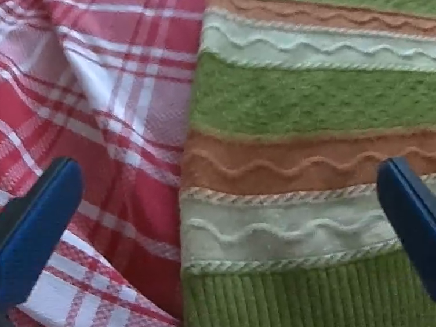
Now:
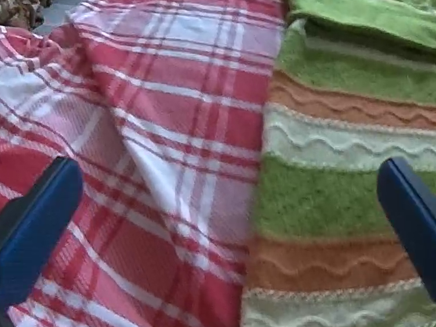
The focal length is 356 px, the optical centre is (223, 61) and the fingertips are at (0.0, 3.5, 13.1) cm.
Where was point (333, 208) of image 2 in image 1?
[278, 105]
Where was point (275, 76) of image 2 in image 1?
out of view
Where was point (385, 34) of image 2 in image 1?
out of view
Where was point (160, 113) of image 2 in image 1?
[102, 28]
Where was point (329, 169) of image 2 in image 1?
[273, 66]
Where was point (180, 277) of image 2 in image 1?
[115, 182]
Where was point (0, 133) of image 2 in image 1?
out of view
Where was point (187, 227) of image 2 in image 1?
[119, 124]
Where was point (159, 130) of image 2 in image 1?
[100, 42]
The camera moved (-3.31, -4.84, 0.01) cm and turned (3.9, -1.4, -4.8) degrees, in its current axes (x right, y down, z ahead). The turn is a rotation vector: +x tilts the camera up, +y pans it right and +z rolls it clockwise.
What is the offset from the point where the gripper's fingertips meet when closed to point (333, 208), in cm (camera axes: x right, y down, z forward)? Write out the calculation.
Same point in image 1: (278, 105)
Lens distortion: too large to triangulate
Depth by eye: about 19.3 cm
Right of the camera: about 6.6 cm
Down from the camera: about 8.8 cm
Offset = (right, down, depth) - fingertips = (6.6, 8.8, 19.3) - (0.0, 3.5, 13.1) = (6.6, 5.3, 6.2) cm
Between the fingers? no
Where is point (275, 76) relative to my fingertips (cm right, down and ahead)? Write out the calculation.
Same point in image 1: out of view, so can't triangulate
Depth by eye: about 25.8 cm
Right of the camera = (x - centre x) * depth / focal length = (275 - 223) * 25.8 / 356 = 3.8 cm
Down from the camera = (y - centre y) * depth / focal length = (76 - 61) * 25.8 / 356 = 1.1 cm
Offset = (right, down, depth) - fingertips = (3.8, 1.1, 25.8) - (0.0, 3.5, 13.1) = (3.8, -2.4, 12.7) cm
Between the fingers? no
